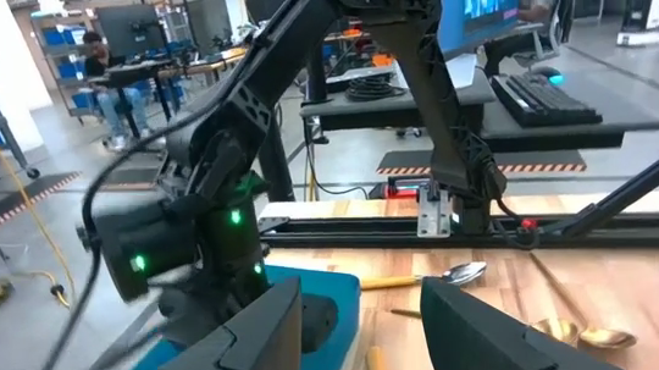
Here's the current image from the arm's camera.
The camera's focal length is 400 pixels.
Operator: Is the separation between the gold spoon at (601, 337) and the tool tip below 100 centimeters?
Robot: yes
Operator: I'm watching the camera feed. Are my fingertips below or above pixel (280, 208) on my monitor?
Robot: The fingertips appear below pixel (280, 208) in the shot.
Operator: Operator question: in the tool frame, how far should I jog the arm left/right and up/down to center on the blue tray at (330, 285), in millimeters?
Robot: It's 8 millimeters left and 186 millimeters down.
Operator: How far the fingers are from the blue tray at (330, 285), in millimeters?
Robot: It's 390 millimeters.
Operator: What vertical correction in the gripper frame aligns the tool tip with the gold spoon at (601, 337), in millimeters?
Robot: Move 197 millimeters down.
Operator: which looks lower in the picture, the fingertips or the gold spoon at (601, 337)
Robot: The gold spoon at (601, 337) is lower in the picture.
